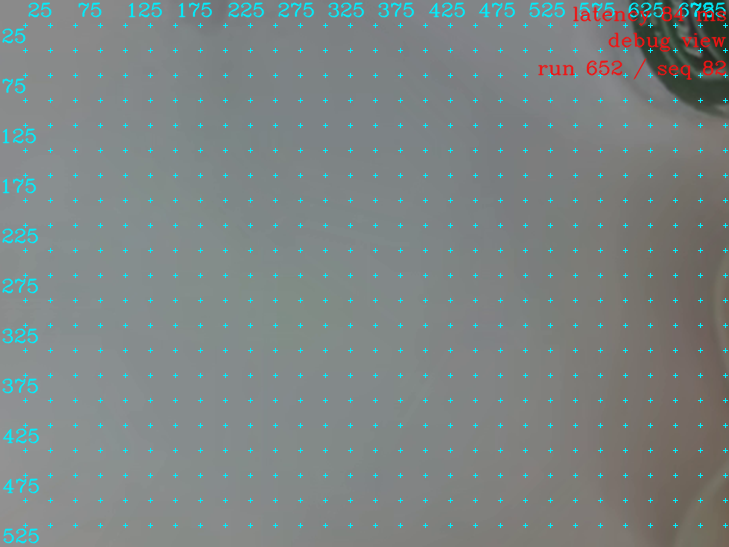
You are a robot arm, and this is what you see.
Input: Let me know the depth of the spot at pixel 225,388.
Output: Approximately 25.4 centimetres.
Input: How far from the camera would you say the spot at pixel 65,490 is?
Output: 25.6 centimetres or so.
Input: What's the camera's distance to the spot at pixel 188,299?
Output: I'd say 25.1 centimetres.
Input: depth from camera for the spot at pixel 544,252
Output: Around 25.3 centimetres.
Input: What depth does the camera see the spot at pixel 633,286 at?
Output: It's roughly 25.5 centimetres from the lens.
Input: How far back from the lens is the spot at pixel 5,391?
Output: Roughly 25.2 centimetres from the viewpoint.
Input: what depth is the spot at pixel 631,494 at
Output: About 26.4 centimetres.
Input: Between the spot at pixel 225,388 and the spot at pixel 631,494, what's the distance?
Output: Straight line: 11.4 centimetres.
